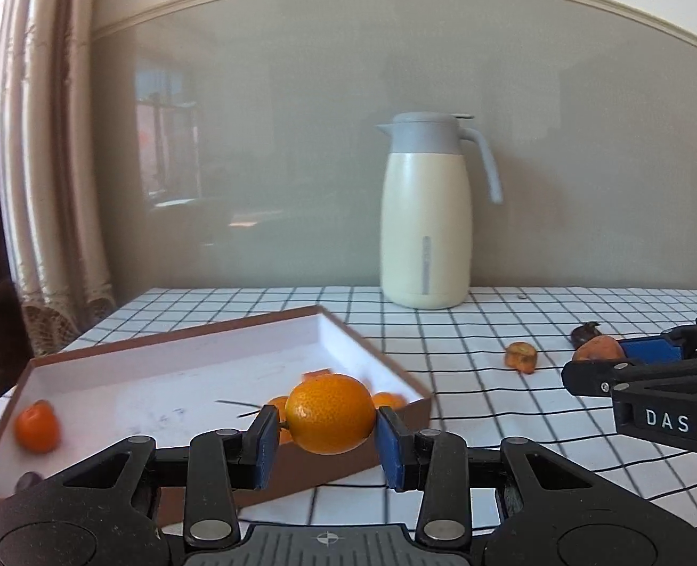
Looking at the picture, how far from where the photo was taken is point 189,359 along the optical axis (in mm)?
393

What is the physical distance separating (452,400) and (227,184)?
0.520 m

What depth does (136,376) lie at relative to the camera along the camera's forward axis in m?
0.368

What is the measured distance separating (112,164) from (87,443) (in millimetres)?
592

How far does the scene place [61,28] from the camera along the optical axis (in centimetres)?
48.8

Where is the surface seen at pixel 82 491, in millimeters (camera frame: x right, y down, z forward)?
(-53, 40, 58)

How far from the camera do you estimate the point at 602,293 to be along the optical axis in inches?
24.00

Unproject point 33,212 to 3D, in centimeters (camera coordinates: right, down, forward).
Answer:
(-54.5, -14.0, 52.9)

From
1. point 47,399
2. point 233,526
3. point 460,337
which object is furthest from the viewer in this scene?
point 460,337

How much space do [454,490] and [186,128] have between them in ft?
2.366

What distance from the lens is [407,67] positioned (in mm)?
587

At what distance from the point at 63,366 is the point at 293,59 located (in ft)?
1.876

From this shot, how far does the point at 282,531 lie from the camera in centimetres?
5.6

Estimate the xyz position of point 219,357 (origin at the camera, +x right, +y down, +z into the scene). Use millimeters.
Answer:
(-138, 78, 408)

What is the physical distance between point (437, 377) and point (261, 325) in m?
0.193

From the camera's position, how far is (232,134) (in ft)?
2.090

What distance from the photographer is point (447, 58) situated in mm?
577

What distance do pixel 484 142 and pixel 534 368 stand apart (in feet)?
1.031

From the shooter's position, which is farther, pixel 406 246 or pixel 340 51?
pixel 340 51

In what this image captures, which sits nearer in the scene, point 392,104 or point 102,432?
point 102,432

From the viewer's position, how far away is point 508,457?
8.3 cm

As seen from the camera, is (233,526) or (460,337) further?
(460,337)

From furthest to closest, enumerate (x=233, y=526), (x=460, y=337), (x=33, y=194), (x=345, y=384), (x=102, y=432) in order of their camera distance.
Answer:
(x=33, y=194) > (x=460, y=337) > (x=102, y=432) > (x=345, y=384) > (x=233, y=526)
